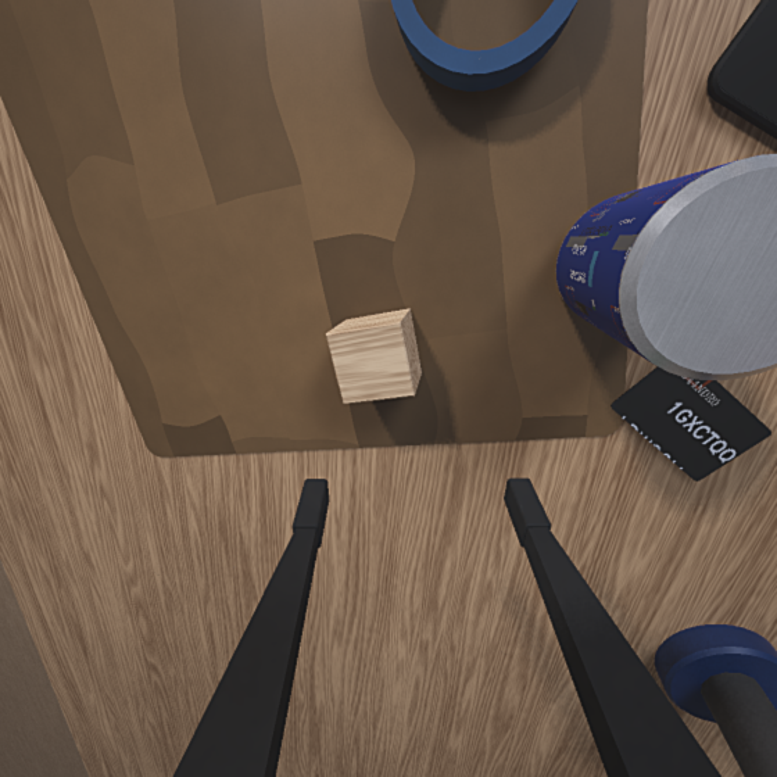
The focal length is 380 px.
Q: For the cube, what's the left/right correction for the gripper (centimetres)?
A: left 1.8 cm
Q: Can you tell me the distance from the gripper's fingers to the can (centimetres)?
A: 11.7 cm
Q: What about the card, within 35 cm of the jaw tips?
A: yes
